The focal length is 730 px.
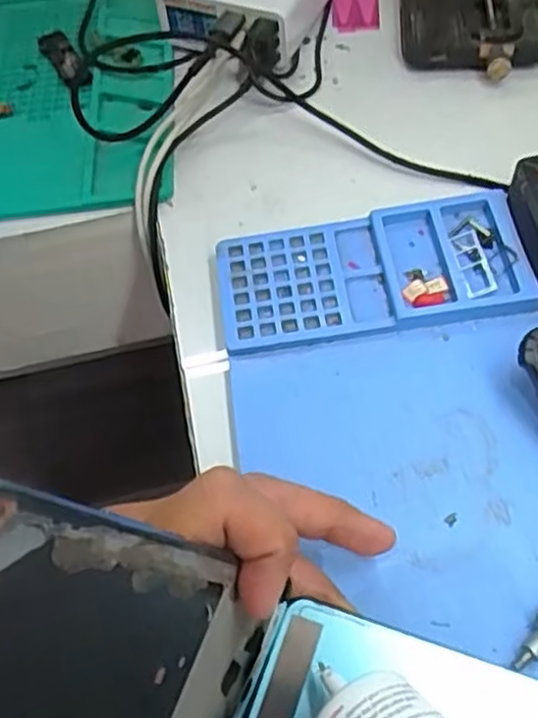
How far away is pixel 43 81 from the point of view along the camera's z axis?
1.587 ft

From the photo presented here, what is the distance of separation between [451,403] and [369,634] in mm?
112

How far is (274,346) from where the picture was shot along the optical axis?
13.46 inches

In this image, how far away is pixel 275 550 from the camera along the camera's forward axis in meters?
0.21

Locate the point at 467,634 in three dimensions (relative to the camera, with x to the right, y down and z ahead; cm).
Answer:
(7.5, 10.3, 26.7)

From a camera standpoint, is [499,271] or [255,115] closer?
[499,271]

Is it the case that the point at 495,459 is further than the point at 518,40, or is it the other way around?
the point at 518,40

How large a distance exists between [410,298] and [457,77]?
188mm

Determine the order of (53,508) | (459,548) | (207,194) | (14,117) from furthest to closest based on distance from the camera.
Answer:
(14,117) > (207,194) > (459,548) > (53,508)

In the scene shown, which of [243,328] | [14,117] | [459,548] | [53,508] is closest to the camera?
[53,508]

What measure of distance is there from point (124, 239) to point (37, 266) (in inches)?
2.18

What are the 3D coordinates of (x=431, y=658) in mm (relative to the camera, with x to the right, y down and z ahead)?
(57, 106, 251)

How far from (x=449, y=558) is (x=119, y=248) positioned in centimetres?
25.8

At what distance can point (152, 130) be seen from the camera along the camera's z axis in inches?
16.79

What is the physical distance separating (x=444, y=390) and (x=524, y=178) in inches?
4.46

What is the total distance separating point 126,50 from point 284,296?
227 mm

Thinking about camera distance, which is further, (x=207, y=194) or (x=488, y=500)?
(x=207, y=194)

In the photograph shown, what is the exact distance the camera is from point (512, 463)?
0.995ft

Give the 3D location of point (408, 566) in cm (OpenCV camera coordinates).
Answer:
(5.5, 8.2, 28.2)

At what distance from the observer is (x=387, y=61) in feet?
1.54

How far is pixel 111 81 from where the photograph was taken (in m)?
0.47

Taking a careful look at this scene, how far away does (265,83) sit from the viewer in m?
0.46

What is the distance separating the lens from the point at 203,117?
0.43 m
